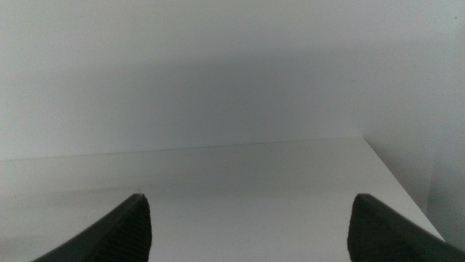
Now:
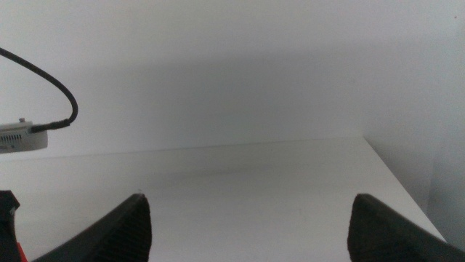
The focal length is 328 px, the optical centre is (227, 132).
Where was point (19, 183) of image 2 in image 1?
[18, 183]
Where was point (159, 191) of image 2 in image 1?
[158, 191]
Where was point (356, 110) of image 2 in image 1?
[355, 111]
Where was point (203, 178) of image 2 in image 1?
[202, 178]
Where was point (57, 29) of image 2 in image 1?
[56, 28]
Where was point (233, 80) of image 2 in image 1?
[233, 80]
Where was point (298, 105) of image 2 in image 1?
[298, 105]
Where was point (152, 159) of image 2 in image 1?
[151, 159]
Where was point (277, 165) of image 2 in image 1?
[276, 165]
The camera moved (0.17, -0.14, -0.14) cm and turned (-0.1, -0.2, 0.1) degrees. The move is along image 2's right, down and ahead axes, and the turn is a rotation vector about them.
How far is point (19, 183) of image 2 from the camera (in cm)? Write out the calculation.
Match in image 1: (18, 183)
Lens distortion: small
Without the rotation = (18, 183) rotated by (0.1, 0.2, -0.1) degrees = (20, 183)
Parallax in x = 20 − 19 = 1 px, too small to triangulate
Depth ≈ 59.5 cm
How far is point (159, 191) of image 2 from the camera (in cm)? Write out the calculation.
Match in image 1: (158, 191)
Lens distortion: small
Without the rotation = (158, 191) rotated by (0.1, 0.2, -0.1) degrees = (159, 190)
Parallax in y = 190 − 191 = -1 px, too small to triangulate
Depth ≈ 53.0 cm
